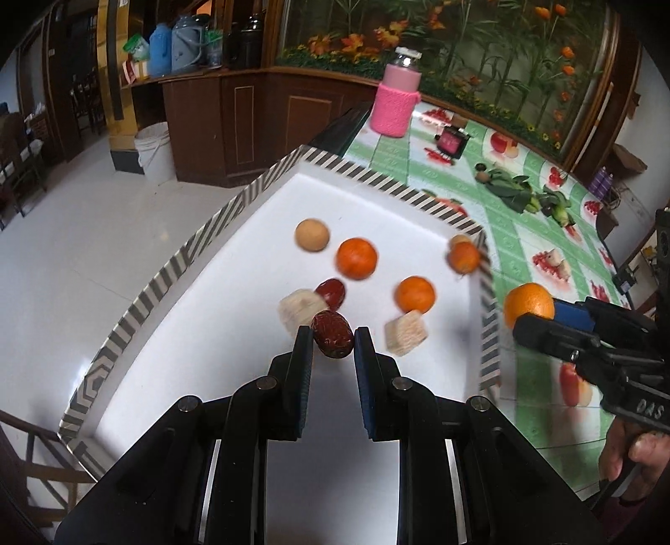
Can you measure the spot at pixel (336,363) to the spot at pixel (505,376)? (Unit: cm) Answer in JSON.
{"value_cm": 16}
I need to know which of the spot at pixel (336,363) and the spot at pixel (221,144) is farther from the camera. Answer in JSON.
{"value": "spot at pixel (221,144)"}
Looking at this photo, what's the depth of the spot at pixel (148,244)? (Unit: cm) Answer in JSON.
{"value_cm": 111}
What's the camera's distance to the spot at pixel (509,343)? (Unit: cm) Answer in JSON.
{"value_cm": 20}
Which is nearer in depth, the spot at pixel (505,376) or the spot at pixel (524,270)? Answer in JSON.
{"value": "spot at pixel (505,376)"}
